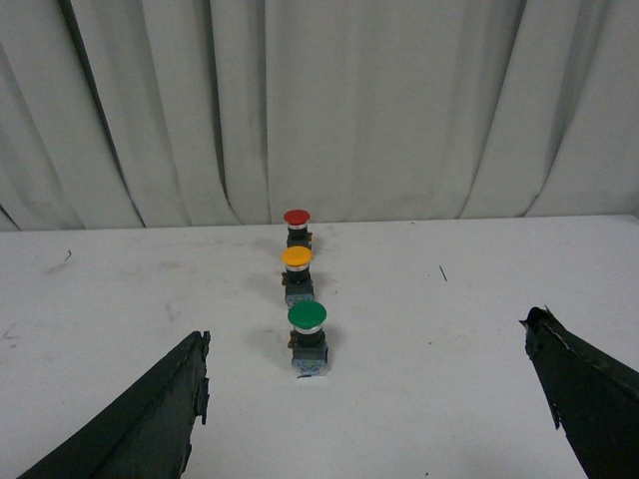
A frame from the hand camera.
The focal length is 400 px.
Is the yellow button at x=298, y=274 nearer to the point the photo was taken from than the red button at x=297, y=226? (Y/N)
Y

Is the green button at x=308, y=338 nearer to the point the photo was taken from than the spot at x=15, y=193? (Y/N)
Y

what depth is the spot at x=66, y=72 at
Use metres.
0.540 metres

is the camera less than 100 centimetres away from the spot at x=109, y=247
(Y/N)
Y

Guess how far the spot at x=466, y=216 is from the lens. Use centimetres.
69.7 centimetres

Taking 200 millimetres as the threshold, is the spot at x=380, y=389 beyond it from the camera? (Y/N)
Y

